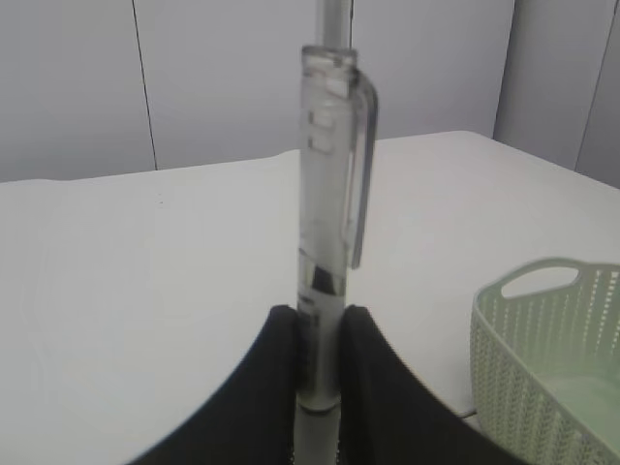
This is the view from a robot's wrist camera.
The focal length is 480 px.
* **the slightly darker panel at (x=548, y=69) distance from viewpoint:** 1013mm.
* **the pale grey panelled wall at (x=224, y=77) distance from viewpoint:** 877mm.
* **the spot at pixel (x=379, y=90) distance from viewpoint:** 985mm.
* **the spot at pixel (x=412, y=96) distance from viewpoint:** 1018mm.
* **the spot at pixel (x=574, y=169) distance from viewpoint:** 1015mm.
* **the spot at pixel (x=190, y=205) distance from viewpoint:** 636mm.
